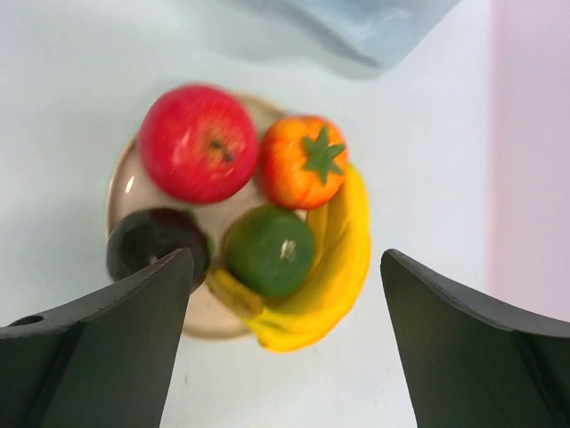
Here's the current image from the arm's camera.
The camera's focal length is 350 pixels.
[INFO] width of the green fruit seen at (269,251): 7 cm
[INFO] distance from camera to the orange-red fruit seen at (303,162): 26 cm
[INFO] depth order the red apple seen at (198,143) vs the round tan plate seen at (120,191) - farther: the round tan plate
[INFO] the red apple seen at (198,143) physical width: 7 cm
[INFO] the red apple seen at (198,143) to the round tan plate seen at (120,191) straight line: 8 cm
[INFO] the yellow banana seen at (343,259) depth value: 28 cm
